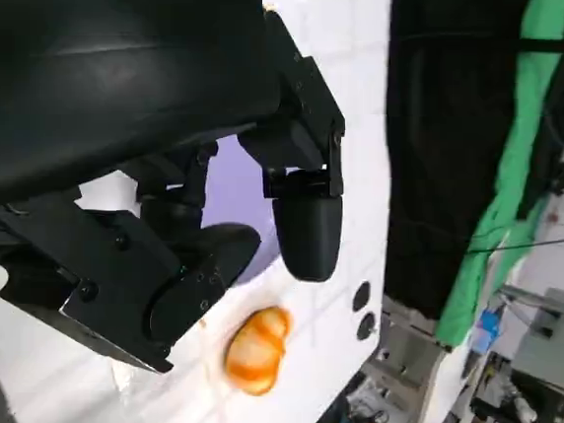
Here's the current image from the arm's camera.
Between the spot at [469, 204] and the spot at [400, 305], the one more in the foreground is the spot at [469, 204].
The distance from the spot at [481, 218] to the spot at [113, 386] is seven hundred seventy-three millimetres.
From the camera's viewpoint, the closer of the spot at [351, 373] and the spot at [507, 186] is the spot at [351, 373].
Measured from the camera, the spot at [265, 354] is four hundred seven millimetres away.
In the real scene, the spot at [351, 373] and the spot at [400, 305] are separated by three hundred thirty-seven millimetres, point to point.
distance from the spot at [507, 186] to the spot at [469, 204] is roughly ninety-three millimetres
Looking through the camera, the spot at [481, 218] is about eight hundred twenty-eight millimetres away.
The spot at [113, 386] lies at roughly three hundred twenty-one millimetres from the camera.
